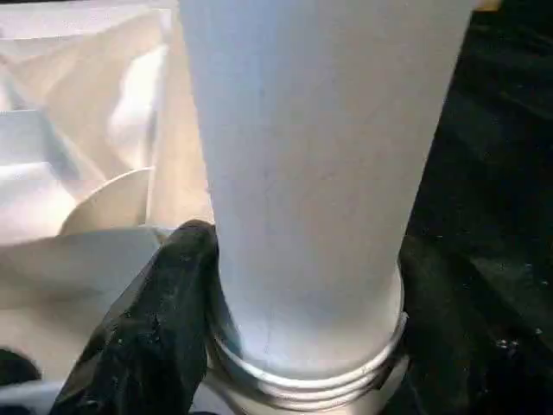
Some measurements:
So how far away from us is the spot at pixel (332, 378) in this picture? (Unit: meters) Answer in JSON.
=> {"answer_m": 0.08}
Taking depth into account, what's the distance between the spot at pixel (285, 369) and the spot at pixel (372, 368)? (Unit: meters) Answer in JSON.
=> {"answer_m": 0.02}
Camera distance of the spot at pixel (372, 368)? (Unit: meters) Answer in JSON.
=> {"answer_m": 0.08}
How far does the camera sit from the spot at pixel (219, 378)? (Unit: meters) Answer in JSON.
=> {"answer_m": 0.09}
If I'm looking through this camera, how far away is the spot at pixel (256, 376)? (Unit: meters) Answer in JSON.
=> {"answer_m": 0.08}
